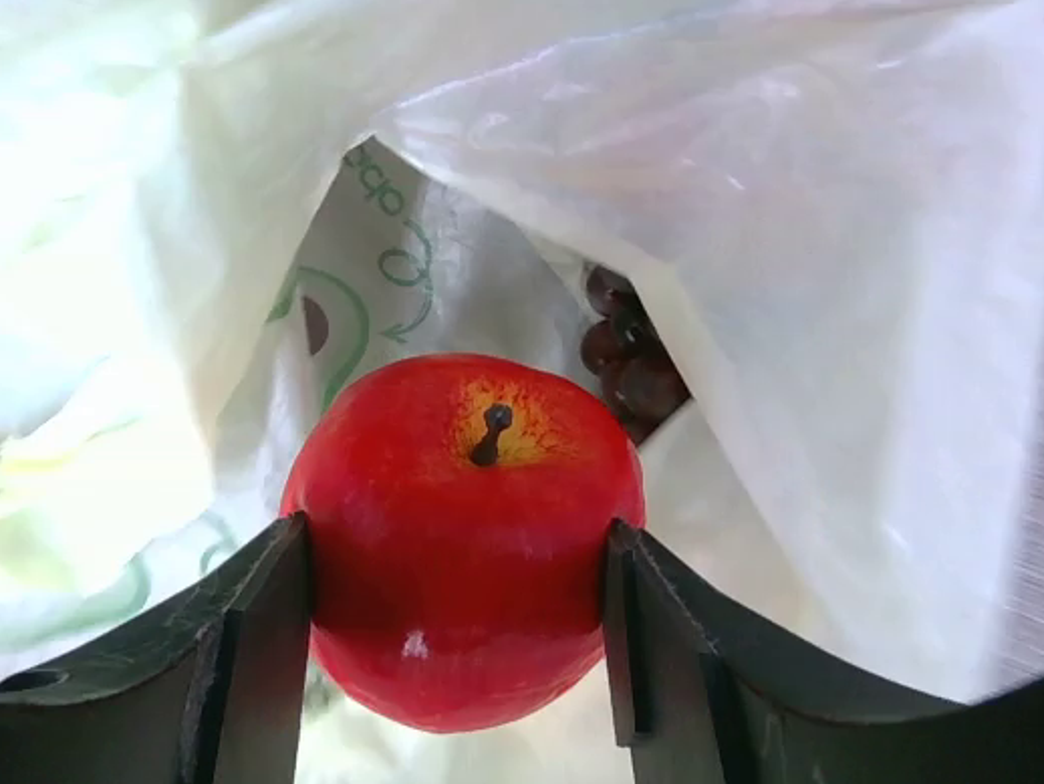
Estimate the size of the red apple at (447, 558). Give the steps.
Actual span ≈ 6.9 cm
Endpoints: (397, 721), (508, 361)
Span in the image = √((508 − 397)² + (721 − 361)²) = 377 px
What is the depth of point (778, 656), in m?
0.084
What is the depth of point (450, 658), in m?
0.130
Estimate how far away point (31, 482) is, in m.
0.197
